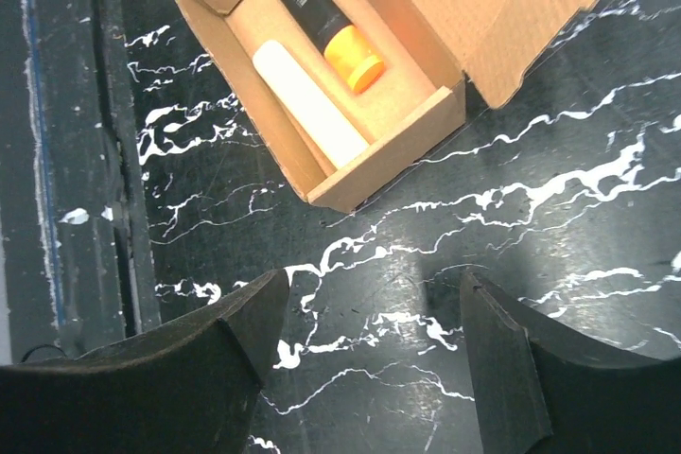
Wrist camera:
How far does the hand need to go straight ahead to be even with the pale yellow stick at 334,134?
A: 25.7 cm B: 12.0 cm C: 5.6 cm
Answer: B
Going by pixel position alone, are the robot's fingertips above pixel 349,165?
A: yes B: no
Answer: B
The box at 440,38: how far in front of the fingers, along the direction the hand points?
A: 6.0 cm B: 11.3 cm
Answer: B
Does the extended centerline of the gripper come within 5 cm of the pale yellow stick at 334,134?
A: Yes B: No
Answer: A
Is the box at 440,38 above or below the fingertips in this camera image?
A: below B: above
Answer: B
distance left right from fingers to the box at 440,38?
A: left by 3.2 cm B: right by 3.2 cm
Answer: B
